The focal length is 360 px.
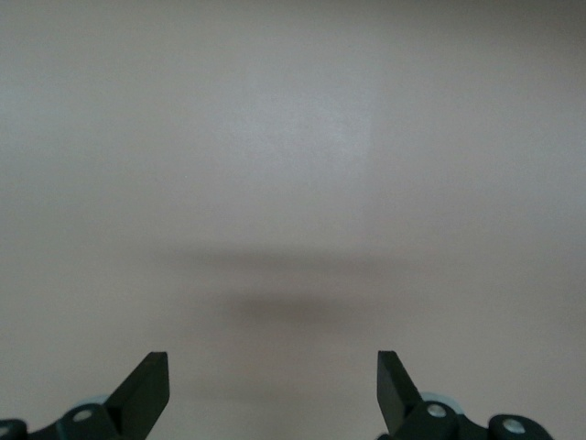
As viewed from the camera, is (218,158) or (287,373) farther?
(287,373)

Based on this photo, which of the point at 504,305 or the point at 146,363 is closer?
the point at 146,363

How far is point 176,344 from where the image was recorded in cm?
56.5

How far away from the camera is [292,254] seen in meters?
0.547

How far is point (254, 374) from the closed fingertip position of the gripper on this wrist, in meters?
0.449

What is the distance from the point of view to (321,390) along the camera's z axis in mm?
574

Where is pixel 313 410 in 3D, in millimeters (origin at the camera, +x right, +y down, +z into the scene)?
(29, 305, 579)

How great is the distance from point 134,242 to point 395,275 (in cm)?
40.7

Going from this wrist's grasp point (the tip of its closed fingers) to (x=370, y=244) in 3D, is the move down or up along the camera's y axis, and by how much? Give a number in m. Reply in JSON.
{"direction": "up", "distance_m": 0.031}

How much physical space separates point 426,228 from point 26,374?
682 millimetres

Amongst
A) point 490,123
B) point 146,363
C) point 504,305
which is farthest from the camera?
point 504,305

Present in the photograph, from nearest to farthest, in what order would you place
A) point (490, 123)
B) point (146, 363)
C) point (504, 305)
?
1. point (146, 363)
2. point (490, 123)
3. point (504, 305)

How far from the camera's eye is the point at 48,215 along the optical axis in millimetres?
541

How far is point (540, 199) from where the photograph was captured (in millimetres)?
536

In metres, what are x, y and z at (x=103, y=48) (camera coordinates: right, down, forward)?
(-0.278, -0.255, 0.510)

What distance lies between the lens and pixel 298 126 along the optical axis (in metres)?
0.523

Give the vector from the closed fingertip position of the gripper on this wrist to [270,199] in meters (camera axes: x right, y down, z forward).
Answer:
(-0.028, -0.099, 0.373)

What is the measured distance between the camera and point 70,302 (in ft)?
1.830

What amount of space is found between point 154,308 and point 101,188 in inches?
7.95

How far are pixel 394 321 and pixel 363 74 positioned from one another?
377 mm

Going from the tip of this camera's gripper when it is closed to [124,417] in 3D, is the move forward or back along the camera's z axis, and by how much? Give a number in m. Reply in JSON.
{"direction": "back", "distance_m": 0.050}

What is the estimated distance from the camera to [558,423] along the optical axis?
22.83 inches

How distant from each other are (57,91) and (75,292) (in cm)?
30.6

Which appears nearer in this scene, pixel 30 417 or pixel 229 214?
pixel 229 214

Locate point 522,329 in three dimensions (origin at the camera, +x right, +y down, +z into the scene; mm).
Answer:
(361, 168, 561)

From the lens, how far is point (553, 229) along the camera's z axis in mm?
541

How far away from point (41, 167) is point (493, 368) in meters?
0.773
